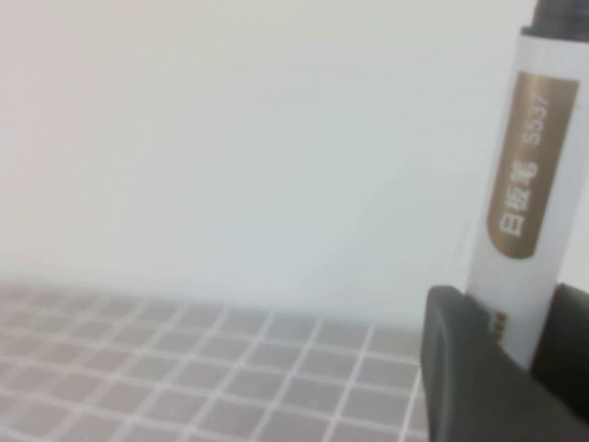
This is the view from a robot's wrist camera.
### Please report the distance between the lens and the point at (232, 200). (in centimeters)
51.9 centimeters.

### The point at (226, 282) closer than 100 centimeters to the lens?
Yes.

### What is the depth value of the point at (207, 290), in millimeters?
588 millimeters.

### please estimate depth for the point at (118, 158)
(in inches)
21.4 inches.

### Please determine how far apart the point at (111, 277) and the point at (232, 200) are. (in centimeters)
19.8 centimeters.

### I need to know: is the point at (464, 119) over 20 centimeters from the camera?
Yes.

